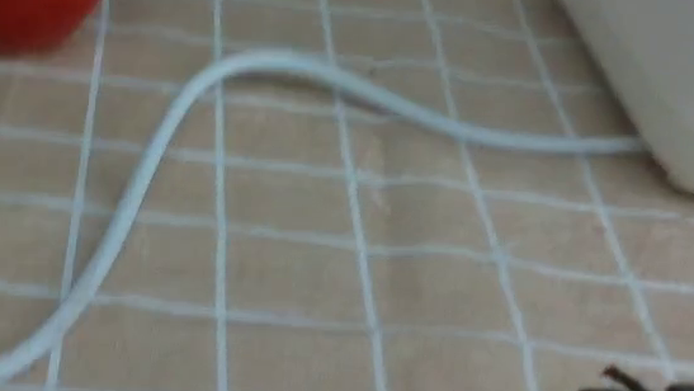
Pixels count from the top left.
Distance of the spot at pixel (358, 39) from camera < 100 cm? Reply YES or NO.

YES

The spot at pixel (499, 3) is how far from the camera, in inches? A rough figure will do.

21

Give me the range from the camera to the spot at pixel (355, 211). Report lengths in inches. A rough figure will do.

16

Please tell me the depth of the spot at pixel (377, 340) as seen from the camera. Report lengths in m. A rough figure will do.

0.35

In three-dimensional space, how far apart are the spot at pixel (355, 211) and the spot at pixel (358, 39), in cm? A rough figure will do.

11

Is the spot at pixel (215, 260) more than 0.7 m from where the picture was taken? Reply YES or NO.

NO

